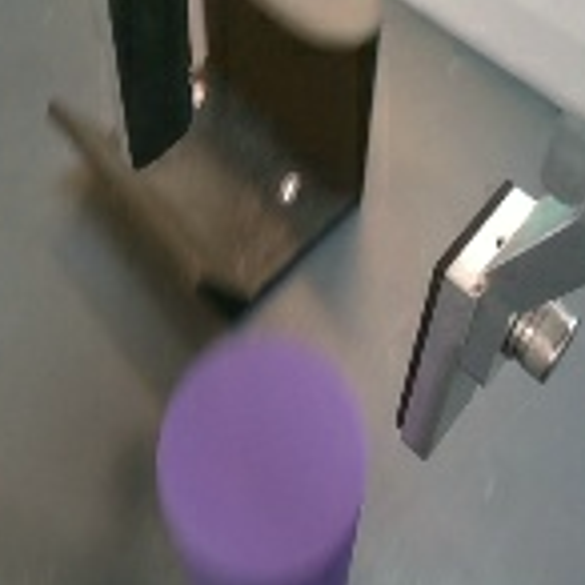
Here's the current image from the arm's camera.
the spot at x=546, y=498 depth (from camera) = 24.9cm.
camera-to-spot at x=458, y=198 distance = 32.9cm.
the spot at x=298, y=234 camera range = 30.7cm.
farther of the spot at x=258, y=202 and the spot at x=414, y=90 = The spot at x=414, y=90.
camera range to the spot at x=386, y=458 = 25.7cm.
Euclidean the spot at x=298, y=234–the spot at x=514, y=522 = 13.7cm.
estimated 3D distance, the spot at x=546, y=498 to the spot at x=414, y=90 = 19.4cm.
